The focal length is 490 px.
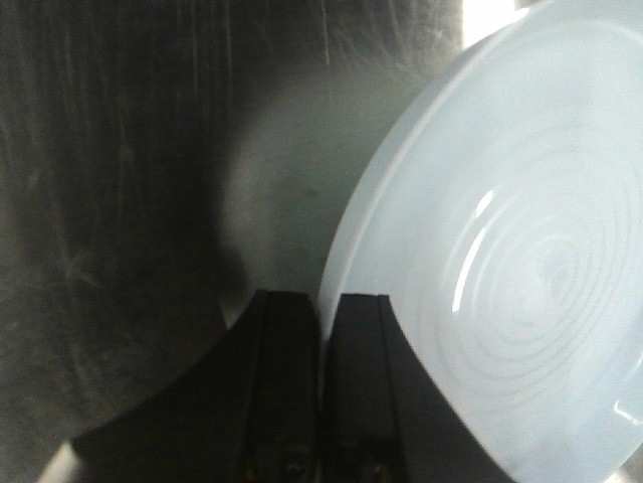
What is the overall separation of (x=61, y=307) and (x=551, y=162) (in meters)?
0.141

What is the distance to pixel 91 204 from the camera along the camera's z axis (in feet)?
0.416

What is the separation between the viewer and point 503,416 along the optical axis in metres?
0.161

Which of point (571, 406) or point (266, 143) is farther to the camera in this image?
point (571, 406)

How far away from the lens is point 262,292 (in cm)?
11.1

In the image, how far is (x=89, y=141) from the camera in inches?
4.88

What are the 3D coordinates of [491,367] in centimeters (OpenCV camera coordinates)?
(5.7, 4.6, 15.5)

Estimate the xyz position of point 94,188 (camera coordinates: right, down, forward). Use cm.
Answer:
(-5.4, -0.8, 12.6)

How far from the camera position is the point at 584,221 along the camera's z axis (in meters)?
0.153

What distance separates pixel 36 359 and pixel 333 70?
0.372ft

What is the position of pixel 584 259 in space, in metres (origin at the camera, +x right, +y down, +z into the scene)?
(0.088, 0.012, 0.158)

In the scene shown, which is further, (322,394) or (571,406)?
(571,406)

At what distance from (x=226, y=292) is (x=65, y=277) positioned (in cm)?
4.7

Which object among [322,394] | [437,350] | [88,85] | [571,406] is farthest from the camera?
[571,406]

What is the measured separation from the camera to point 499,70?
123 mm

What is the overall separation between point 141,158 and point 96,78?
0.073 feet

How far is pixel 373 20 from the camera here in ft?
0.514

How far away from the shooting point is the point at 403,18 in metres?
0.163

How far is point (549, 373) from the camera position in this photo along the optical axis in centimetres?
16.4

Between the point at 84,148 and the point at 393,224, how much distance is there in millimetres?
79

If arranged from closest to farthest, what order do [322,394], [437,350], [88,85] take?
[322,394] < [88,85] < [437,350]
